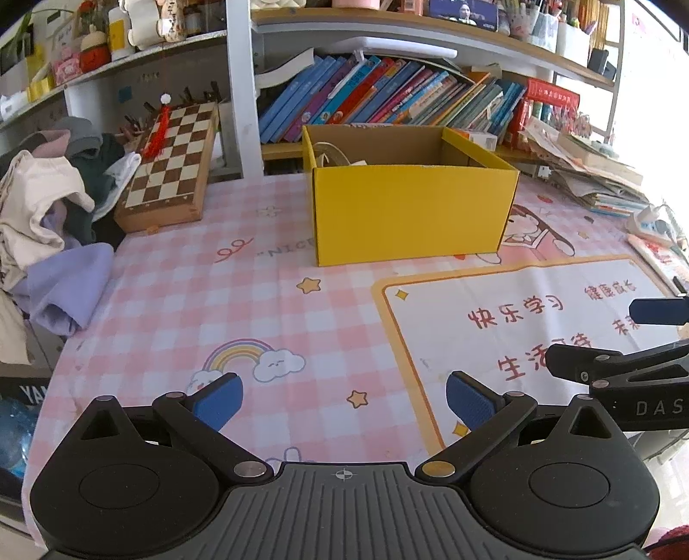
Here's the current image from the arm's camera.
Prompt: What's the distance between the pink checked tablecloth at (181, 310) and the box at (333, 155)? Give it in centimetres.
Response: 31.8

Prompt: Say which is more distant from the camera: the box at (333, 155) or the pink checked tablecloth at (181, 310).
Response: box

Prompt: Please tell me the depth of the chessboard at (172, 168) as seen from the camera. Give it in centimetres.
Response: 43.5

